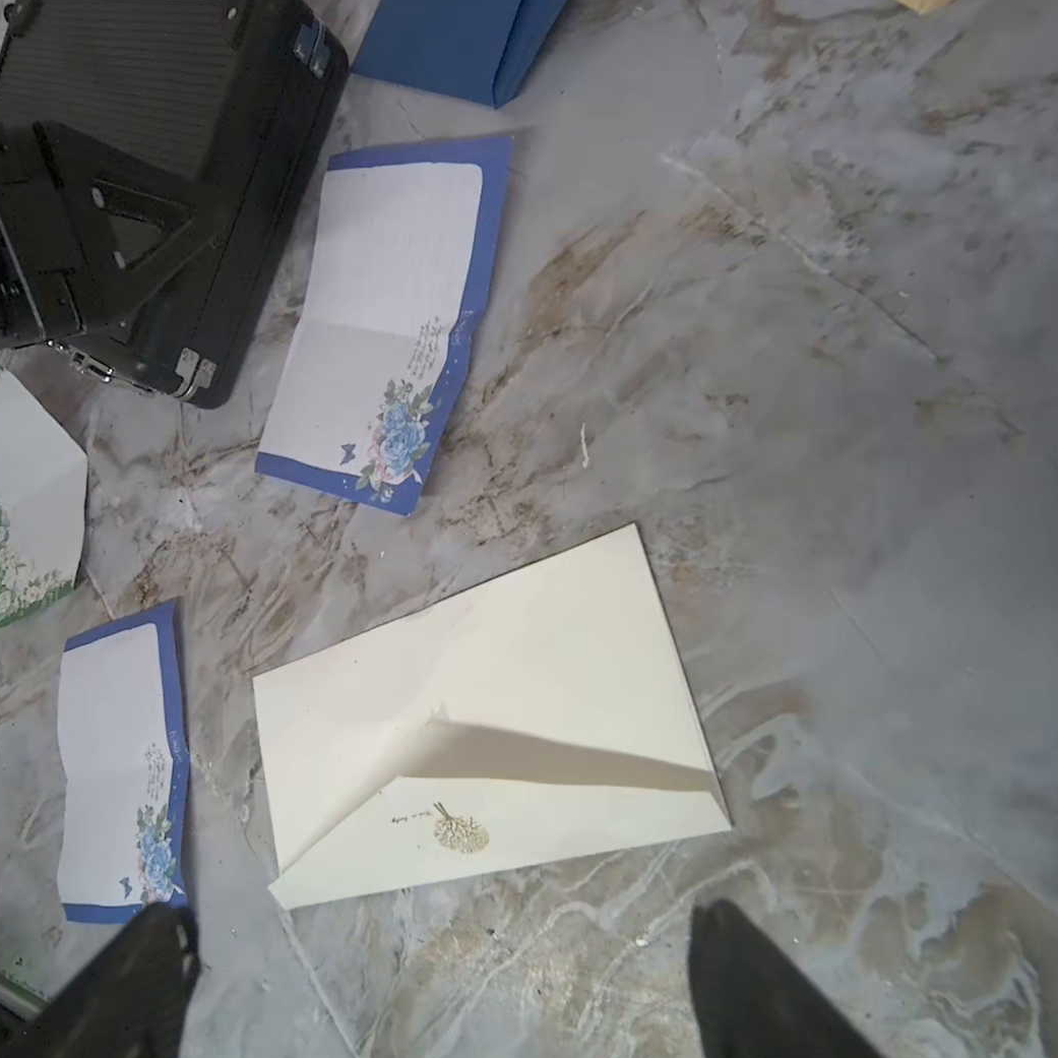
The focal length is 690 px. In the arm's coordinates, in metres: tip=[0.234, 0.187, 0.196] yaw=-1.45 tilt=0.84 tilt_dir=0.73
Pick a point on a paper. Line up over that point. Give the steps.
Paper: at (413, 201)
Where the gripper would land: (718, 789)
Gap right in the picture ~ -0.130 m
Gap up in the picture ~ 0.262 m
Picture right, in the arm's axes = (cos(yaw), sin(yaw)) = (cos(-1.45), sin(-1.45)) = (0.121, -0.993)
Picture up, in the arm's axes = (-sin(yaw), cos(yaw)) = (0.993, 0.121)
Move = gap right * picture right + gap up * picture up = -0.130 * (0.121, -0.993) + 0.262 * (0.993, 0.121) = (0.244, 0.161) m
New position = tip + move = (0.234, 0.187) + (0.244, 0.161) = (0.478, 0.348) m
Distance to move = sqrt(0.244**2 + 0.161**2) = 0.292 m
Lined up before moving (within 0.02 m)? 0.292 >= 0.02, so no
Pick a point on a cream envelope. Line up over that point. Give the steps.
Cream envelope: at (488, 739)
Where the gripper would land: (718, 789)
Gap right in the picture ~ -0.092 m
Gap up in the picture ~ 0.012 m
Picture right, in the arm's axes = (cos(yaw), sin(yaw)) = (cos(-1.45), sin(-1.45)) = (0.121, -0.993)
Picture up, in the arm's axes = (-sin(yaw), cos(yaw)) = (0.993, 0.121)
Move = gap right * picture right + gap up * picture up = -0.092 * (0.121, -0.993) + 0.012 * (0.993, 0.121) = (0.001, 0.093) m
New position = tip + move = (0.234, 0.187) + (0.001, 0.093) = (0.235, 0.280) m
Distance to move = sqrt(0.001**2 + 0.093**2) = 0.093 m
Lined up before moving (within 0.02 m)? 0.093 >= 0.02, so no
